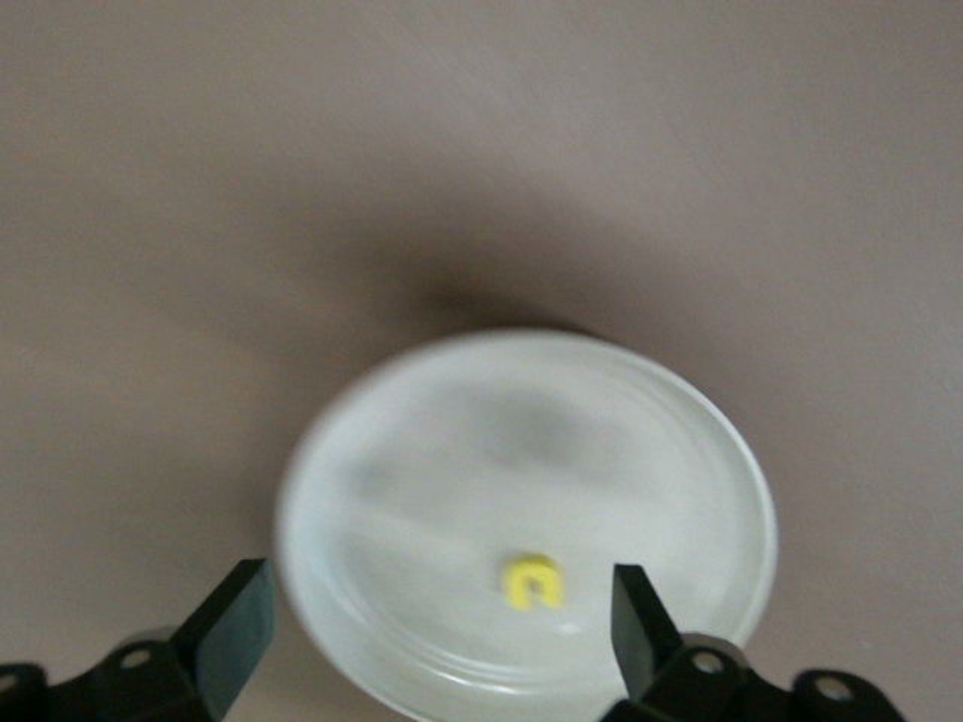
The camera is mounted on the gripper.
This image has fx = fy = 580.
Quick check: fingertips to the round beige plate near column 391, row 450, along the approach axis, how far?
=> 0.081 m.
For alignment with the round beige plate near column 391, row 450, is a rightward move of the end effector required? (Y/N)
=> N.
